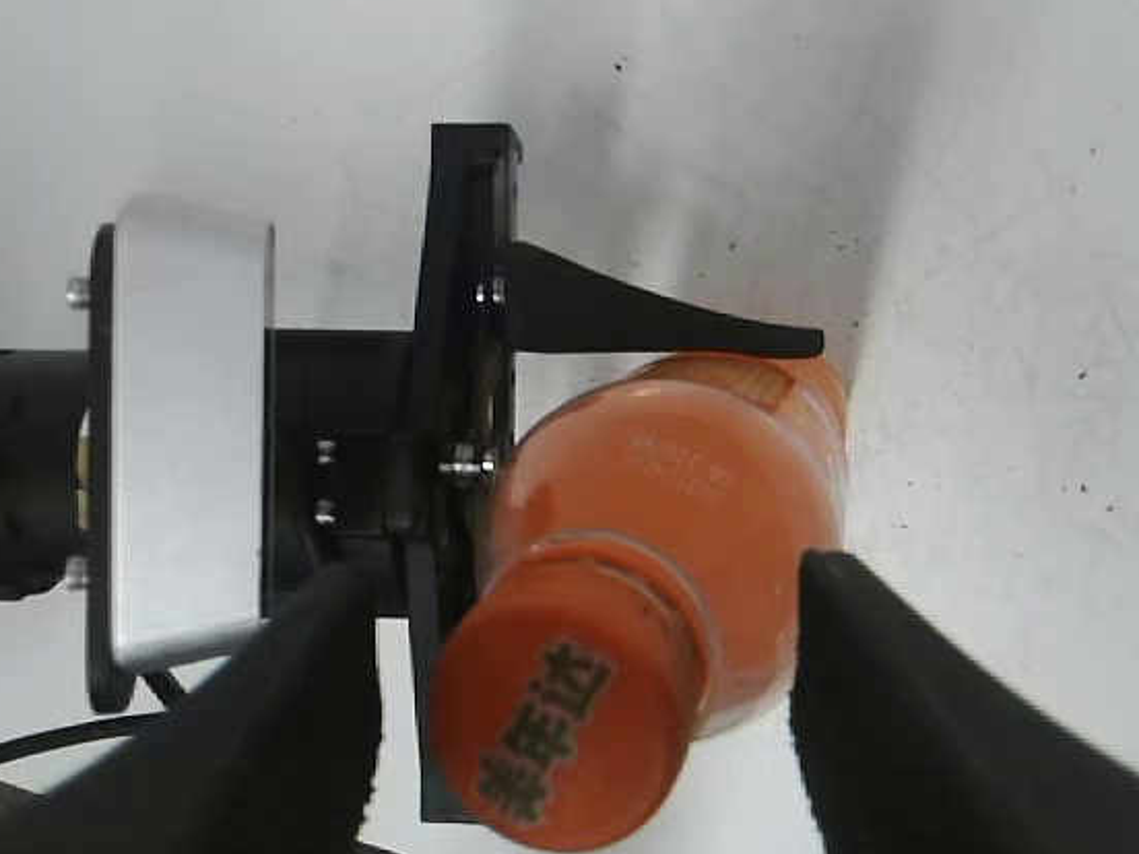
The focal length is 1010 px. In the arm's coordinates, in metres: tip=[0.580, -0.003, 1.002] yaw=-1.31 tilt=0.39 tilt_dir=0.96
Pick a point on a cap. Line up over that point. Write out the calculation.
Cap: at (570, 720)
Going straight down, the gripper lands at: (589, 636)
Error right in the image ≈ 0.002 m
Error up in the image ≈ -0.003 m
Image right, in the arm's axes = (cos(yaw), sin(yaw)) = (cos(-1.31), sin(-1.31)) = (0.258, -0.966)
Image up, in the arm's axes = (-sin(yaw), cos(yaw)) = (0.966, 0.258)
Move = error right × image right + error up × image up = 0.002 × (0.258, -0.966) + (-0.003) × (0.966, 0.258) = (-0.002, -0.003) m
New position = tip + move = (0.580, -0.003) + (-0.002, -0.003) = (0.578, -0.006) m
Length of the move = √((-0.002)² + (-0.003)²) = 0.004 m
Lined up to begin with (within 0.02 m)? 0.004 < 0.02, so yes
